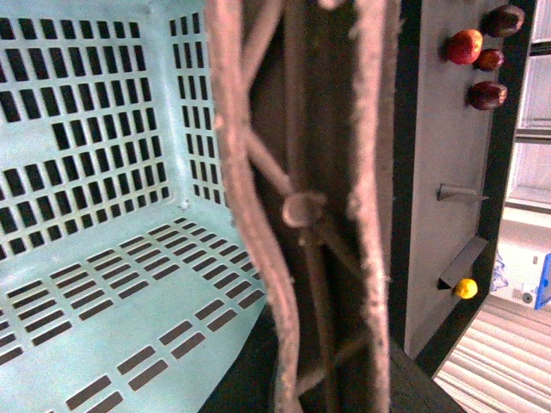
Is the spot at 201,156 more in the foreground than the spot at 71,151? Yes or no?
No
depth of the basket wall at 104,129
No need to be exact.
0.29m
The spot at 145,211 — depth? No need to be exact.
0.33m
Let me know the depth of the spot at 181,237. No need to be exact.
0.33m
Is the spot at 47,15 located more distant from the camera compared to the spot at 94,207? Yes or no?
No
What distance separates the spot at 218,311 from the camera? No need to be exact.
0.26m
